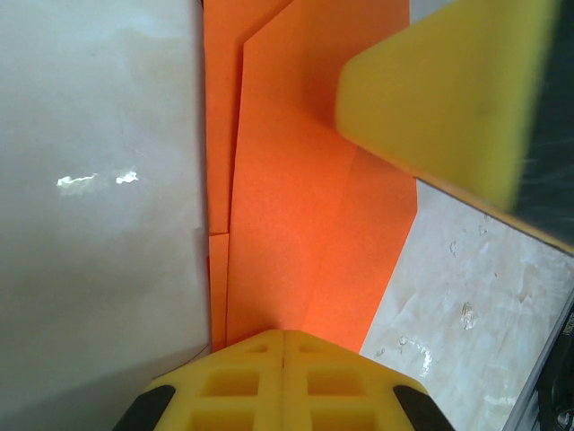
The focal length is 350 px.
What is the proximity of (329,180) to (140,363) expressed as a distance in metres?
0.065

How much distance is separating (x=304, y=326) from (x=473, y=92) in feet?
0.237

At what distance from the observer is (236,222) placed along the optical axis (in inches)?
3.19

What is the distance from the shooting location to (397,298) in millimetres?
135

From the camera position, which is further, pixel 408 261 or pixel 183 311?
pixel 408 261

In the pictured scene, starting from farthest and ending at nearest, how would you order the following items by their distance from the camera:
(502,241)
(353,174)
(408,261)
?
(502,241), (408,261), (353,174)

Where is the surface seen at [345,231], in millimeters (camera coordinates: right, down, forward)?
(19, 4, 106)

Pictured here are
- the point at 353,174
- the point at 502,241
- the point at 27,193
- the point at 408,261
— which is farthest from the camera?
the point at 502,241

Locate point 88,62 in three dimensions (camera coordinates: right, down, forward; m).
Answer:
(-0.034, -0.028, 0.062)

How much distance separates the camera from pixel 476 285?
7.40 inches

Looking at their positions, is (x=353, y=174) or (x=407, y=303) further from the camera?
(x=407, y=303)

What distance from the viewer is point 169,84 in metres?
0.072

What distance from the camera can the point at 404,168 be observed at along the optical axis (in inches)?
2.43

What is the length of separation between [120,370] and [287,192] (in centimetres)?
5.3

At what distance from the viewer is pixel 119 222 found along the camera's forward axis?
0.067 metres

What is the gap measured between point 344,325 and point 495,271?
143 millimetres

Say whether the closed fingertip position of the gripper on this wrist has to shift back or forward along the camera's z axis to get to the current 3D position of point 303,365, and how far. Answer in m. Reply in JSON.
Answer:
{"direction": "back", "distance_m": 0.023}

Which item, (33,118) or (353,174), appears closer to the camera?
(33,118)

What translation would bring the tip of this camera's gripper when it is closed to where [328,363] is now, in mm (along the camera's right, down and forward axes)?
(9, -5, -22)

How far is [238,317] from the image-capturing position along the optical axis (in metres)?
0.083

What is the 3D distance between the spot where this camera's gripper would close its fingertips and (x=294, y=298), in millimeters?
13

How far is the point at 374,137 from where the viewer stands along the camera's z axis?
65 millimetres

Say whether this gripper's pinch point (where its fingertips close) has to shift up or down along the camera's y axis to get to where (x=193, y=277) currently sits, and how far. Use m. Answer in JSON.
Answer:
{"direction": "up", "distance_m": 0.021}

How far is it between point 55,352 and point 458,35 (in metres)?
0.082

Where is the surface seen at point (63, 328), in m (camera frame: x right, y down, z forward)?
(-0.038, 0.019, 0.061)

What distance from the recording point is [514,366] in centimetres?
24.1

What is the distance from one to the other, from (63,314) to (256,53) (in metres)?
0.066
